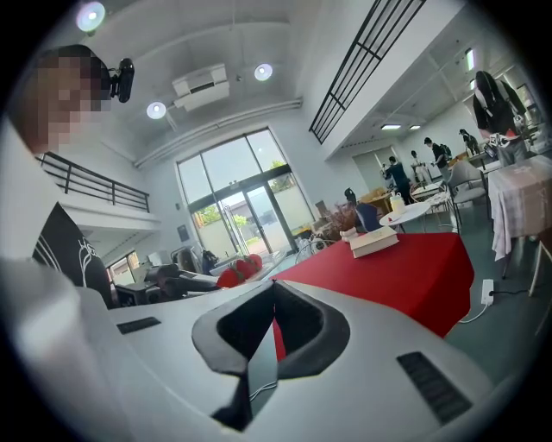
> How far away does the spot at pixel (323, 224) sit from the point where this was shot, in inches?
The camera is 133.6 in from the spot at pixel (323, 224).
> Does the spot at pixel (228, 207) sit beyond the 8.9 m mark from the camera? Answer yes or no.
No.
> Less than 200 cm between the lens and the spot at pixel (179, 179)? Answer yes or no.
No.
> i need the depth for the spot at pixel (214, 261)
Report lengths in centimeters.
I'd estimate 306.1 cm.
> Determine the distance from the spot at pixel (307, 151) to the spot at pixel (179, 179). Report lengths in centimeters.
The distance is about 425.2 cm.
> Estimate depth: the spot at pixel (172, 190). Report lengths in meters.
Depth: 3.332 m.
